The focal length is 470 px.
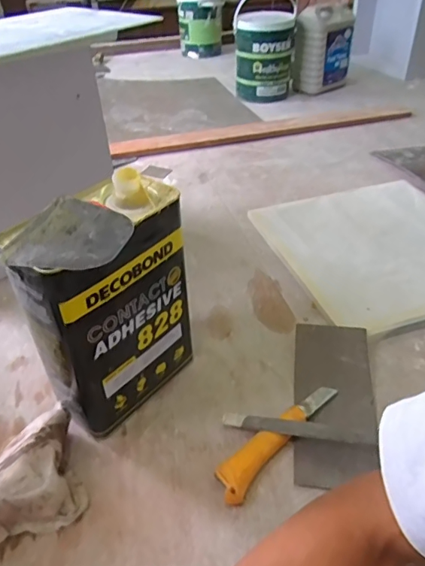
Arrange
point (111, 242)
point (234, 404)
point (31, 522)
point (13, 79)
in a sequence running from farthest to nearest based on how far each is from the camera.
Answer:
point (13, 79) → point (234, 404) → point (31, 522) → point (111, 242)

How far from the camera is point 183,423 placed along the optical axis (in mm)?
536

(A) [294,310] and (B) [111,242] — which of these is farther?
(A) [294,310]

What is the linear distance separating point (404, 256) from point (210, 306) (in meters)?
0.322

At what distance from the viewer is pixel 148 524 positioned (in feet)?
1.480

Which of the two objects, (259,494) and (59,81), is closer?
(259,494)

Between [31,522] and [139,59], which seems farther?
[139,59]

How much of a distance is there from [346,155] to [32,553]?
996mm

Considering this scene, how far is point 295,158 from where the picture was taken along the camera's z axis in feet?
3.512

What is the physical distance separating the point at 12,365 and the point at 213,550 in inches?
13.42

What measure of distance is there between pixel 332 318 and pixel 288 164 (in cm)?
49.3

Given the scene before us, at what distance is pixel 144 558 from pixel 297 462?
17.7cm

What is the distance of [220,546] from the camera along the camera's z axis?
0.430 m

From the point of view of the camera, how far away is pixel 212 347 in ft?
2.069

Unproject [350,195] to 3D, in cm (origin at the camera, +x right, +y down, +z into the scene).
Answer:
(27.1, -17.3, 91.1)

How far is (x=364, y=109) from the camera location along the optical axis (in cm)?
125.7

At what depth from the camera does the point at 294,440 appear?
1.680ft

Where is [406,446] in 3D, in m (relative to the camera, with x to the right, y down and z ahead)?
(0.125, 0.105, 0.300)

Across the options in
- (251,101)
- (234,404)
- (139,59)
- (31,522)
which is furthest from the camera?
(139,59)

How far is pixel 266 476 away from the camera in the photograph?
49.2 cm

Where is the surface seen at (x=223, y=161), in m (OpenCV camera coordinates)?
(0.024, -0.285, 1.085)

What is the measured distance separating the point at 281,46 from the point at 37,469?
4.124 ft

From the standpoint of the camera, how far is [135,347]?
0.497 metres
